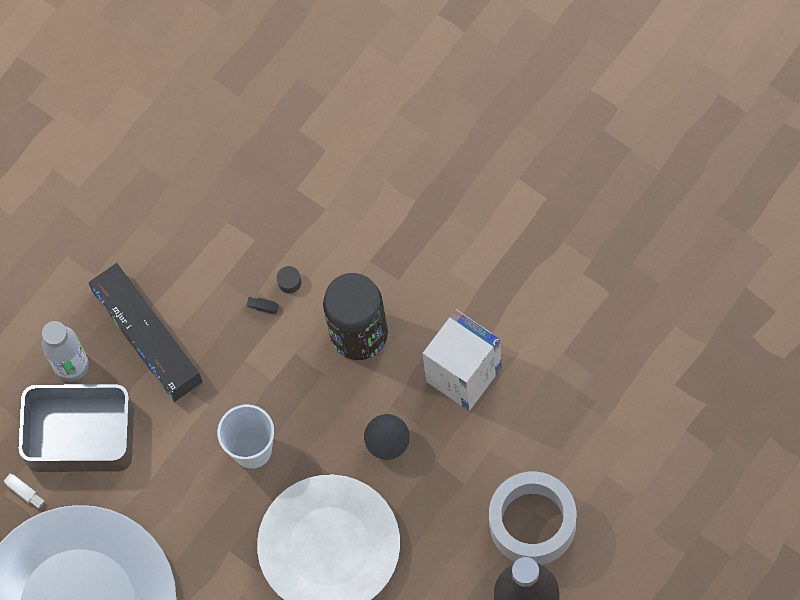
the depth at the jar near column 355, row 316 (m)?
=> Roughly 3.5 metres from the viewpoint.
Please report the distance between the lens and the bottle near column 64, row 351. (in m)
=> I'd estimate 3.6 metres.
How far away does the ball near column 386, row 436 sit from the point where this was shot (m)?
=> Roughly 3.6 metres from the viewpoint.
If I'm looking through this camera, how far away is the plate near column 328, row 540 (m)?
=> 3.6 metres.
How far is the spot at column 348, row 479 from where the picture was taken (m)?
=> Roughly 3.6 metres.
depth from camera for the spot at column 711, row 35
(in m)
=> 3.8 metres, roughly.
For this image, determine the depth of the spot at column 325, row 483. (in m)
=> 3.6 metres, roughly.
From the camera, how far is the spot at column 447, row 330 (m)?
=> Approximately 3.6 metres.
